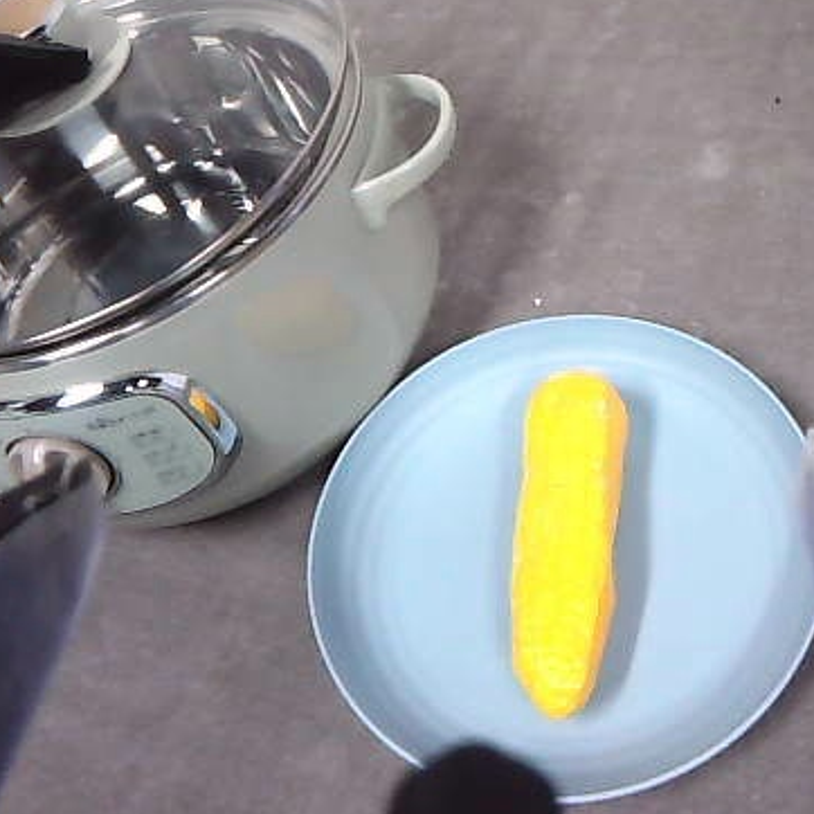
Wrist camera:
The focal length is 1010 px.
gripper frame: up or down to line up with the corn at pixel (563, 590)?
Move down.
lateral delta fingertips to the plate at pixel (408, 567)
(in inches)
Around 0.8 in to the left.
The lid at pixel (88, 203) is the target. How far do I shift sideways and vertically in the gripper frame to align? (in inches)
Move 7.5 in to the left and 3.0 in down.
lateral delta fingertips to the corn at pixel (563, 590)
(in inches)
Around 1.5 in to the right.
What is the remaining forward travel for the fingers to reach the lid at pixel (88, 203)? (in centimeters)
The lid at pixel (88, 203): 38.8 cm.
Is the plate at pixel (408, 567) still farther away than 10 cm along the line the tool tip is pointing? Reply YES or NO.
YES.
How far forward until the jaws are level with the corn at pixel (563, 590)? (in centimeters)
About 17.8 cm, forward only.
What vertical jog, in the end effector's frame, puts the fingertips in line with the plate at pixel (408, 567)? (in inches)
Shift 7.2 in down.
